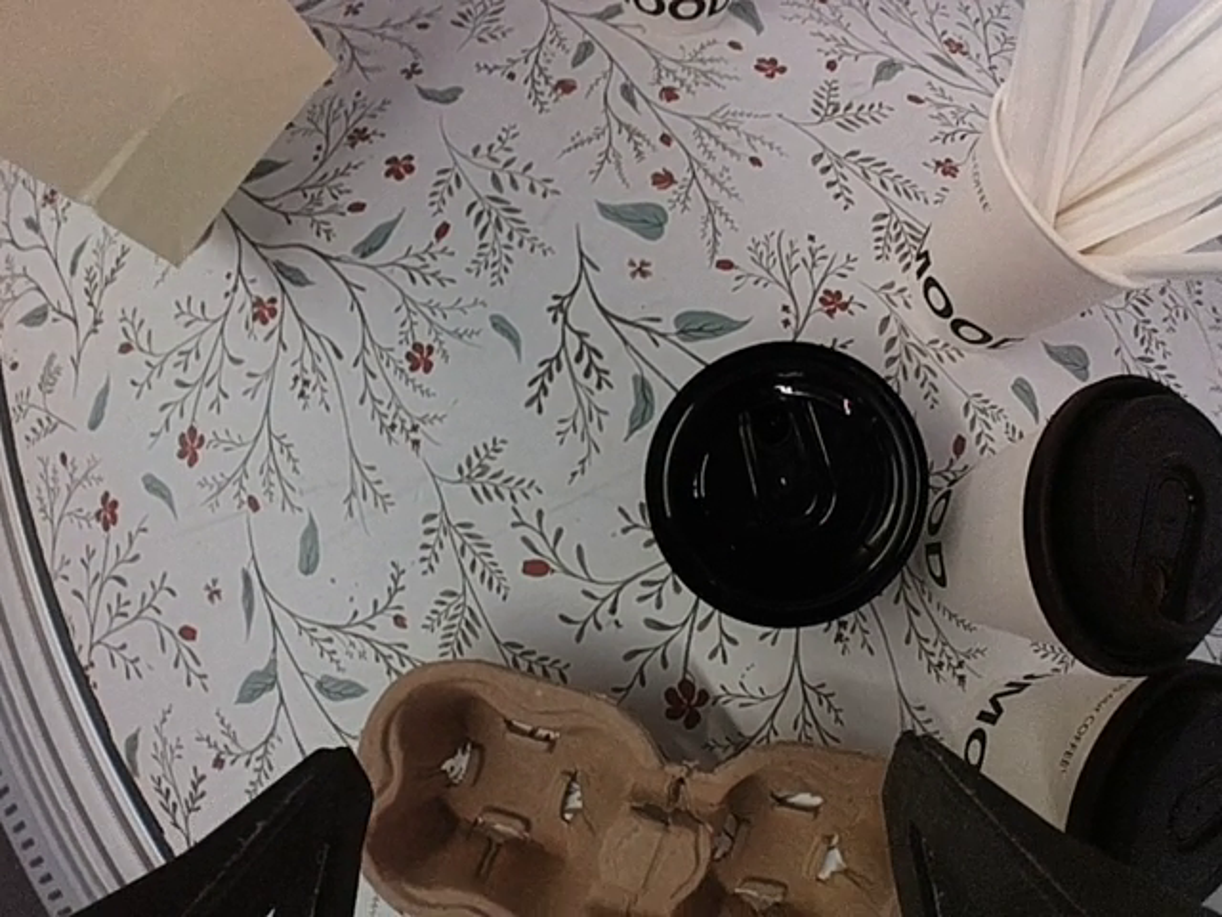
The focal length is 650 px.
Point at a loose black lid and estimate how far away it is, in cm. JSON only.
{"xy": [787, 476], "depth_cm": 21.0}
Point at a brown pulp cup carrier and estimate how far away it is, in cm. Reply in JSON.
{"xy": [497, 784], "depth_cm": 23.4}
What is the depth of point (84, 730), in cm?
23.6
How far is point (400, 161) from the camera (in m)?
0.290
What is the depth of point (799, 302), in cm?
27.3
